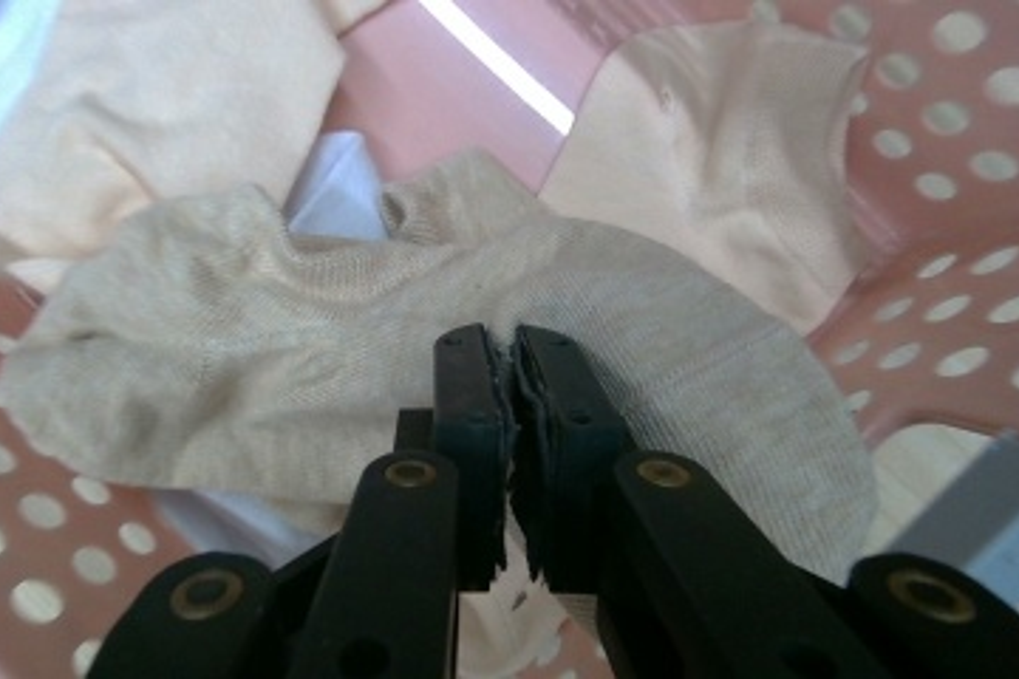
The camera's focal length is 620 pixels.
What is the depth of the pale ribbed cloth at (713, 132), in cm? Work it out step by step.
Actual size ~ 7.2 cm
Opposite edges: (599, 76), (845, 196)
Size in the image = sqrt((845 - 599)**2 + (196 - 76)**2) = 274 px
Distance from the camera = focal length * actual size / size in the image = 620 * 7.2 / 274 = 16.3 cm
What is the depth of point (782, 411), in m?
0.096
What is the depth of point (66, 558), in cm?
11.9
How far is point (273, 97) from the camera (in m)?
0.154
